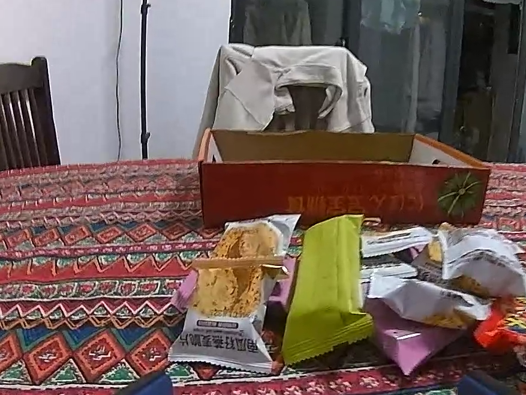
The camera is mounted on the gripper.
Please give distance of the pink packet near column 408, row 342 from the cracker packet near column 421, row 301. Roughly is fine. Tell me briefly.
Answer:
Around 1 in.
Looking at the picture, what's the actual width of the cracker packet near column 421, row 301? Roughly is fine. Tell me briefly.
Answer:
Looks like 1 in.
